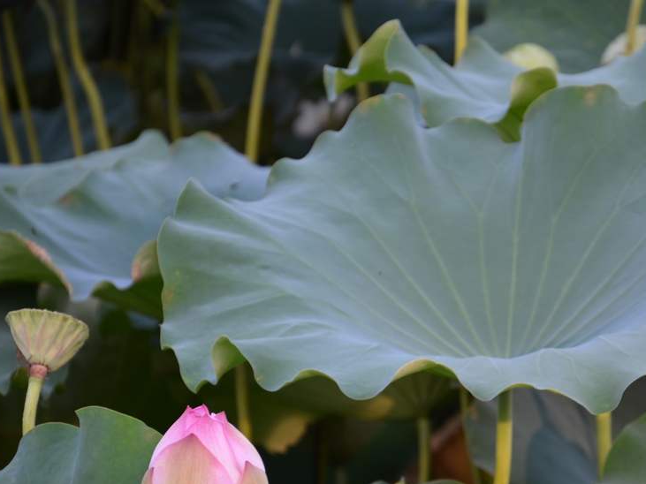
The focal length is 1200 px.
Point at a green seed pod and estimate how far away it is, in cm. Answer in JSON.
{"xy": [47, 336], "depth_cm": 87.8}
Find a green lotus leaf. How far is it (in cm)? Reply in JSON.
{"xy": [495, 254], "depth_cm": 102.1}
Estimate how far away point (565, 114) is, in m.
1.035
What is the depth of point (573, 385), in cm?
83.3
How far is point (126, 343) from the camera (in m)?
1.230
